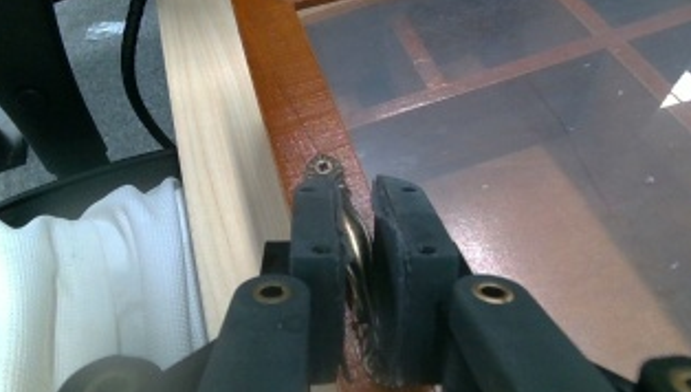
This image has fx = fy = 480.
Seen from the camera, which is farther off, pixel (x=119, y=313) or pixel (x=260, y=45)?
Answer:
Pixel (x=119, y=313) is further.
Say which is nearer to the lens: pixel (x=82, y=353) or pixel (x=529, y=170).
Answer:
Pixel (x=529, y=170), by the look of it.
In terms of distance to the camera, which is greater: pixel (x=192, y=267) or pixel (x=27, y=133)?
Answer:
It would be pixel (x=27, y=133).
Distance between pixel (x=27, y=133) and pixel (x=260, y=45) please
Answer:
That's roughly 35.4 centimeters.
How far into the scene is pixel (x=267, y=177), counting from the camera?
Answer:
It's roughly 23.3 centimeters from the lens.
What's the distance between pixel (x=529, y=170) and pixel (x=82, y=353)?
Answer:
Somewhere around 23.7 centimeters.
